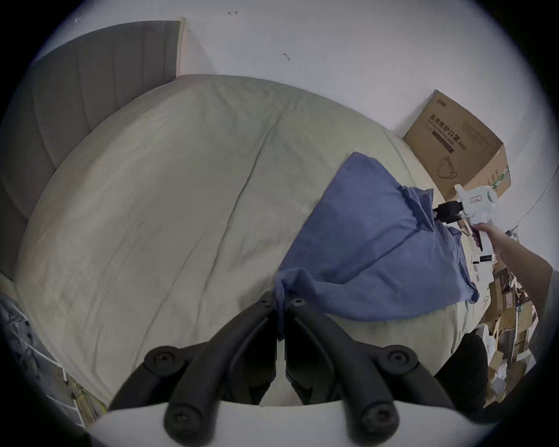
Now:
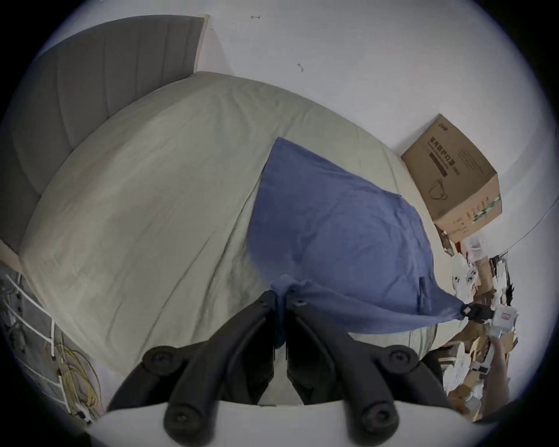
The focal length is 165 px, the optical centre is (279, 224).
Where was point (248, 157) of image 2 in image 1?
[237, 148]
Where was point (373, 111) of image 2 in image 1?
[368, 95]
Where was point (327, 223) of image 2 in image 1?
[335, 214]
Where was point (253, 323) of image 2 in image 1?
on the gripper
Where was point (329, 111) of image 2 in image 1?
[322, 98]
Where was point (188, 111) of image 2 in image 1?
[171, 110]
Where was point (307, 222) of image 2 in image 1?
[313, 215]
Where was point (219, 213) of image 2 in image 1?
[206, 214]
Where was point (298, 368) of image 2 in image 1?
on the gripper
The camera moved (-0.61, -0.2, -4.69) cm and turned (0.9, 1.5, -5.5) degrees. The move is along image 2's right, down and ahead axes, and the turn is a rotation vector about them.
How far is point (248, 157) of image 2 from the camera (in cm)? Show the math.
Match in image 1: (237, 148)
Lens distortion: too large to triangulate
Estimated depth ≈ 33.8 cm
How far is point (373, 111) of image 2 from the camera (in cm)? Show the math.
Match in image 1: (368, 95)
Lens distortion: too large to triangulate
Estimated depth ≈ 76.4 cm
